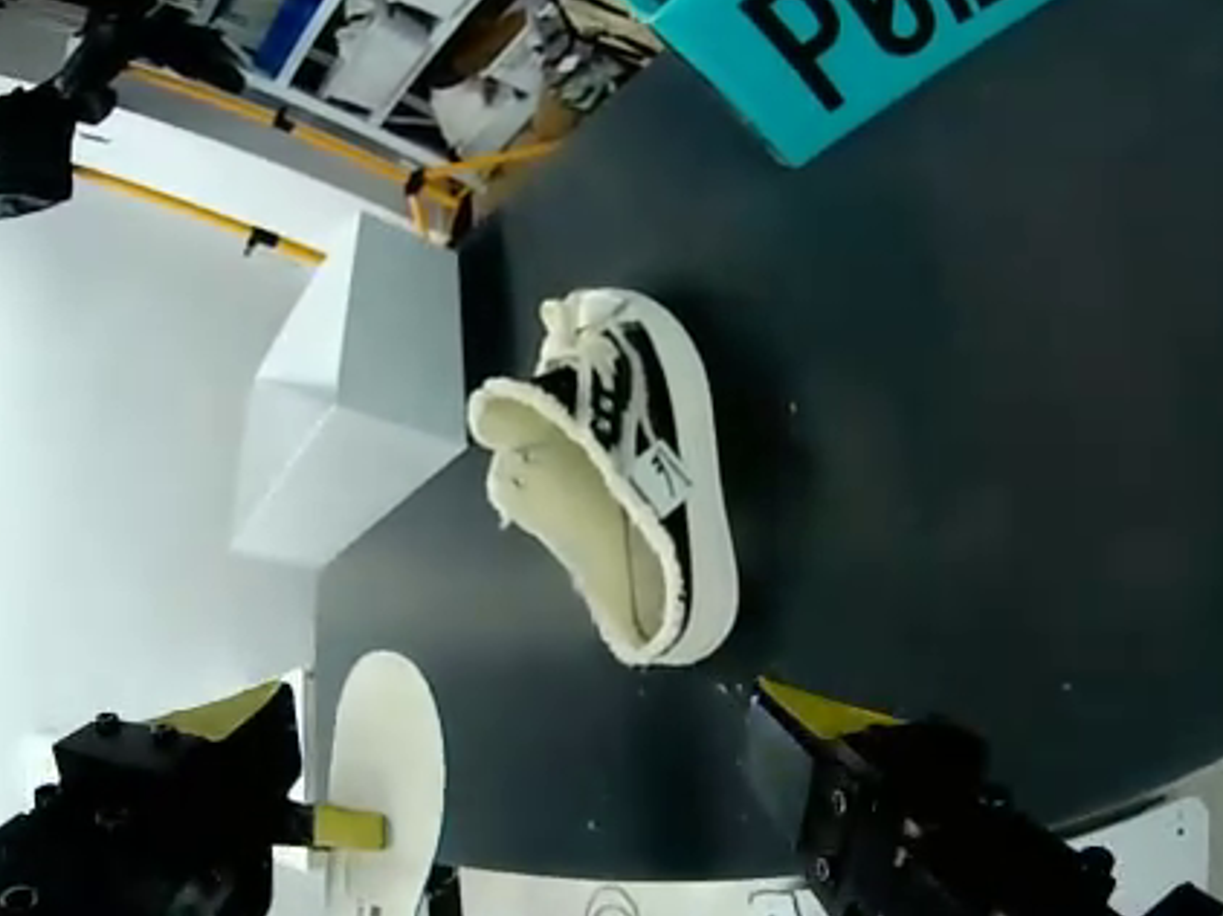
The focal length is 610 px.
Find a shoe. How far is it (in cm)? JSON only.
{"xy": [575, 500], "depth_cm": 36.0}
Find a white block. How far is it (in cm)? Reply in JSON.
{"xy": [357, 392], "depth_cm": 53.5}
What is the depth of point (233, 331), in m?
1.75
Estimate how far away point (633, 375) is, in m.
0.36
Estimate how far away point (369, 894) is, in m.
0.28
